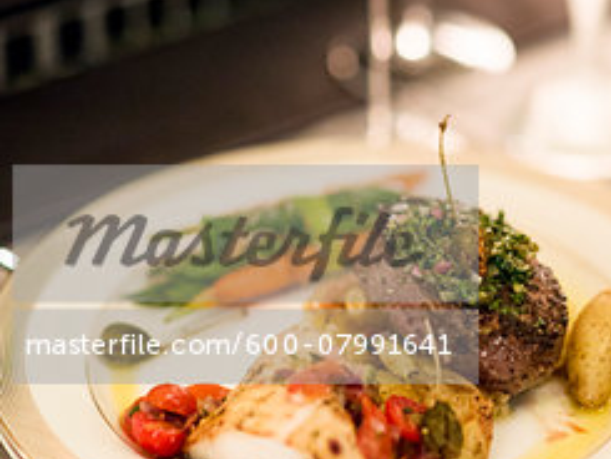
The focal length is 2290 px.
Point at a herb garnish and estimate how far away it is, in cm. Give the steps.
Location: (505, 265)
Edges: (502, 213), (507, 315)
Size in pixels = √((507 - 502)² + (315 - 213)²) = 102 px
Real size ≈ 3.9 cm
Depth = focal length × real size / size in pixels = 2290 × 3.9 / 102 = 87.6 cm
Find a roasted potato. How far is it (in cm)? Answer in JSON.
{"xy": [602, 345], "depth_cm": 85.8}
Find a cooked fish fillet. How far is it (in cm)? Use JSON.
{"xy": [285, 447], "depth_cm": 78.8}
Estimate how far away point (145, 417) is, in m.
0.832
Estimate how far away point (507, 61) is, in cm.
116.4
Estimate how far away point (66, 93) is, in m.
1.136
